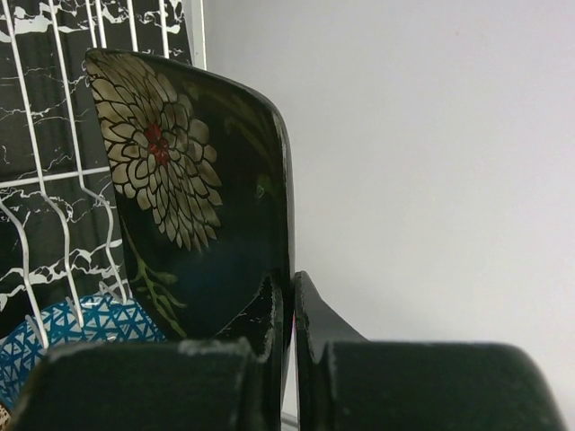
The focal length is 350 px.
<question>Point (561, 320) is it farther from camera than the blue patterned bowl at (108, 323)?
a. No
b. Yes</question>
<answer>b.</answer>
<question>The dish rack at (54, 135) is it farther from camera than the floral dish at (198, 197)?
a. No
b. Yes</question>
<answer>b.</answer>
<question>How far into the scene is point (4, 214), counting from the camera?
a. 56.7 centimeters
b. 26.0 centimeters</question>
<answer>b.</answer>
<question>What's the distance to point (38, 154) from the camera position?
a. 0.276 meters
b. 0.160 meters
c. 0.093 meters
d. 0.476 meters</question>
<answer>a.</answer>
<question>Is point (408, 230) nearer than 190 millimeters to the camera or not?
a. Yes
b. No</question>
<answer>b.</answer>
